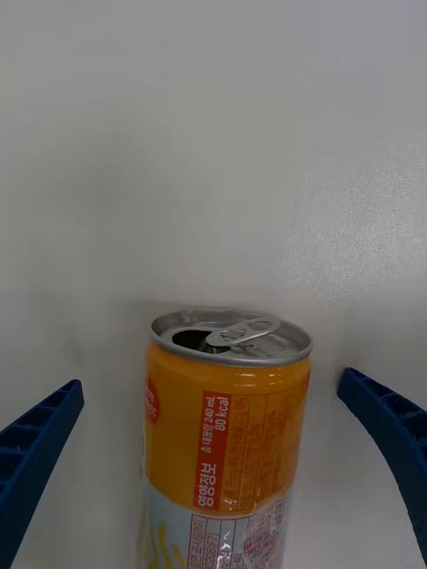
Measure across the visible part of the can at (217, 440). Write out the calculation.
Real size ≈ 4.7 cm
Endpoints: (145, 436), (298, 445)
Apparent size = √((298 - 145)² + (445 - 436)²) = 153 px
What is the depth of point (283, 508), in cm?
10.7
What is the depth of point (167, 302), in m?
0.142
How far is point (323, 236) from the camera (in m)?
0.132
